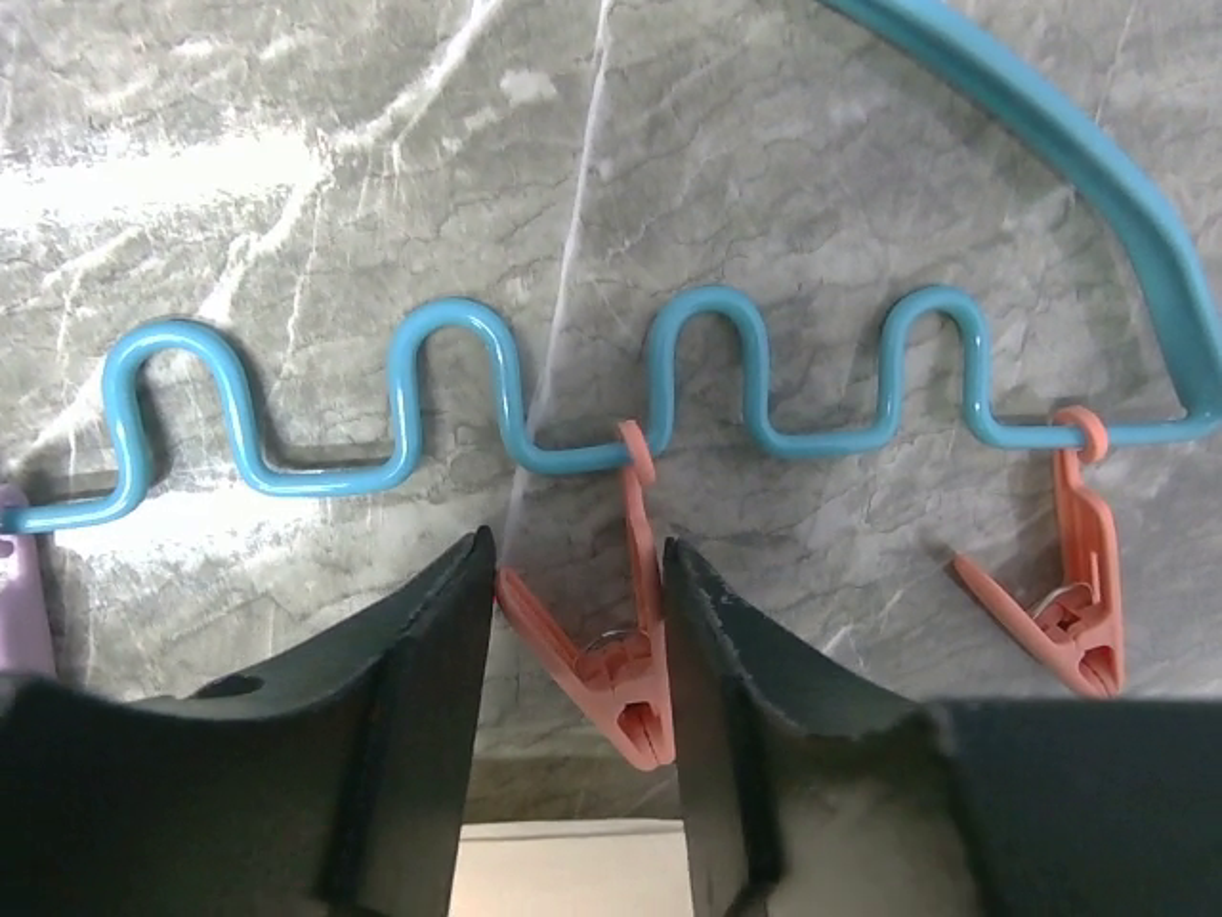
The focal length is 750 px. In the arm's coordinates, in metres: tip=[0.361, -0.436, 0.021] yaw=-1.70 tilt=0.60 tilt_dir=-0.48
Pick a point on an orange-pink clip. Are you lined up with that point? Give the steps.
Orange-pink clip: pixel (617, 682)
Going straight down, the gripper lands at: (572, 537)
Offset right in the picture ≈ 0.007 m
Offset up in the picture ≈ -0.028 m
Picture right, in the arm's axes = (cos(yaw), sin(yaw)) = (cos(-1.70), sin(-1.70)) = (-0.129, -0.992)
Picture up, in the arm's axes = (-sin(yaw), cos(yaw)) = (0.992, -0.129)
Move = offset right × picture right + offset up × picture up = 0.007 × (-0.129, -0.992) + (-0.028) × (0.992, -0.129) = (-0.029, -0.003) m
Goal = tip + move = (0.361, -0.436) + (-0.029, -0.003) = (0.332, -0.439) m
Length of the move = √((-0.029)² + (-0.003)²) = 0.029 m
Lined up (within 0.02 m)? 0.029 ≥ 0.02, so no
